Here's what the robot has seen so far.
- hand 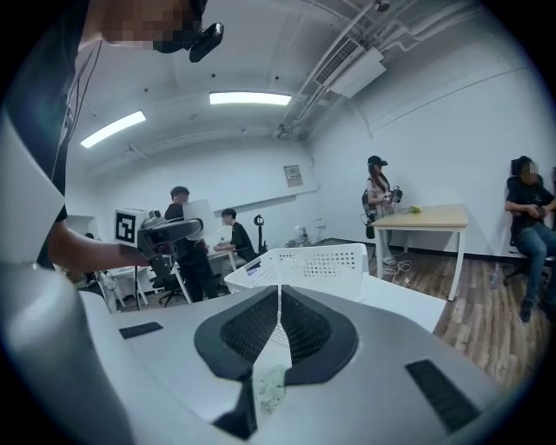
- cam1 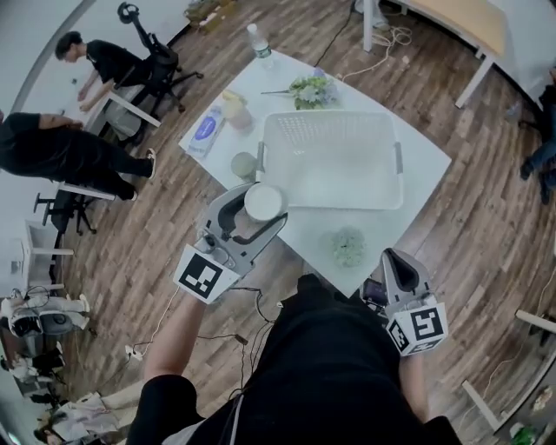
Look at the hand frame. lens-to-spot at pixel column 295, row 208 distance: 3.35 m.
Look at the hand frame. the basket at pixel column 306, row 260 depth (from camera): 0.46 m.
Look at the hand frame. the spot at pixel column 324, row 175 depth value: 3.16 m.
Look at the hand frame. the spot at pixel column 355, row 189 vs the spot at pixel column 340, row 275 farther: The spot at pixel column 355, row 189.
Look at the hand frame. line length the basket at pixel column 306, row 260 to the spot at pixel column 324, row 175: 3.20 m.
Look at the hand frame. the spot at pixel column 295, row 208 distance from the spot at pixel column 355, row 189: 1.49 m.
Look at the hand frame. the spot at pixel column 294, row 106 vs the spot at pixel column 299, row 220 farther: The spot at pixel column 299, row 220.
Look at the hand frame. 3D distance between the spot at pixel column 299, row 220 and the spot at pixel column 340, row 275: 3.01 m.
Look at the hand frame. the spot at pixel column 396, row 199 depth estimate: 1.35 m.
